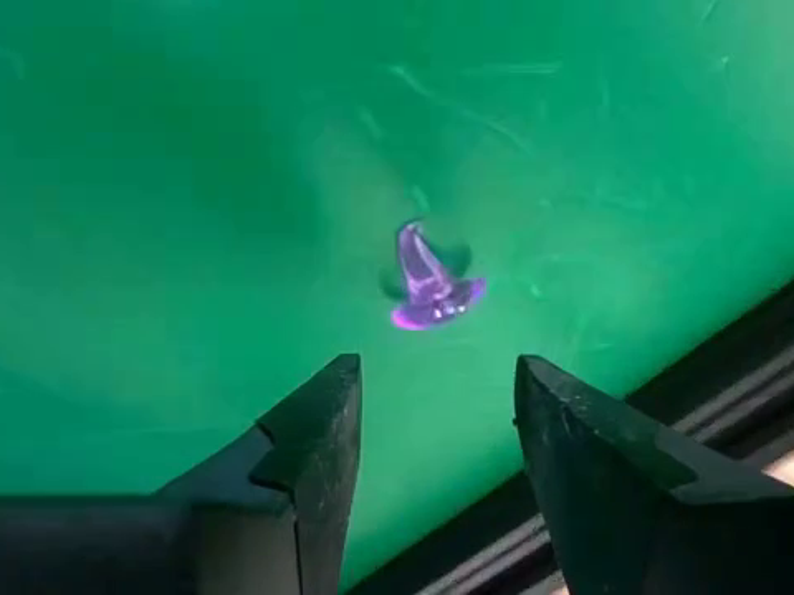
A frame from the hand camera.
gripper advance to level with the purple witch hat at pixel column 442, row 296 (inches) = 1.4
